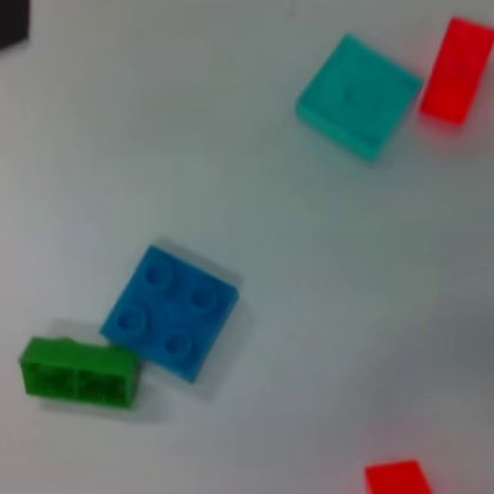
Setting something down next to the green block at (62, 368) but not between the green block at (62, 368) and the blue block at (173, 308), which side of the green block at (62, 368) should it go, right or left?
left
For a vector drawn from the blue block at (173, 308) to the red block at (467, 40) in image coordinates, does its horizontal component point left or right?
right
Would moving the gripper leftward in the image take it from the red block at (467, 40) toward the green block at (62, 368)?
yes
